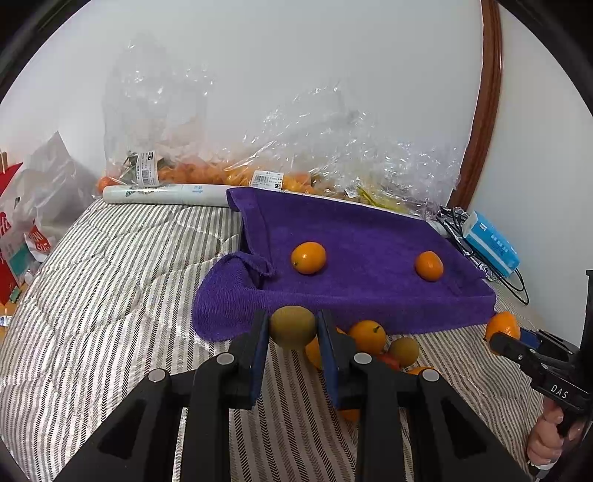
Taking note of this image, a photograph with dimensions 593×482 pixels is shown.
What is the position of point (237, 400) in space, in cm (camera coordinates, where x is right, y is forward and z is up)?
(-1.8, 6.4, -4.8)

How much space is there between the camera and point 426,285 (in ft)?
0.858

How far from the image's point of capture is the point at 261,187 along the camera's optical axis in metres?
0.376

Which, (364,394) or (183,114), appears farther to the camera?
(183,114)

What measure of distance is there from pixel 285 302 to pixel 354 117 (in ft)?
1.495

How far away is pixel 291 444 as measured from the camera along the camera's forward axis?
4.11 inches

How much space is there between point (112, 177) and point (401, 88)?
2.067ft

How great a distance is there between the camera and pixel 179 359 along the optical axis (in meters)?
0.136

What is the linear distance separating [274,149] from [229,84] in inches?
6.71

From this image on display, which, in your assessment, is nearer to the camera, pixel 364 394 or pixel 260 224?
pixel 364 394

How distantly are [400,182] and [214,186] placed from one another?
35.0 cm

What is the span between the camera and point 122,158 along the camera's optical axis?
0.822ft

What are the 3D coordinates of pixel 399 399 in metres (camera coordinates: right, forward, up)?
(0.038, 0.062, -0.050)

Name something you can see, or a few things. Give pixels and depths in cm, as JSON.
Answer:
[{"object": "greenish fruit", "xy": [292, 327], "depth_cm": 11.0}]

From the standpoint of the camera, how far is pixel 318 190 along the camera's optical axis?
39.4 centimetres

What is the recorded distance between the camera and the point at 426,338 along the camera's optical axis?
0.196 m

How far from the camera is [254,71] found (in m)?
0.328
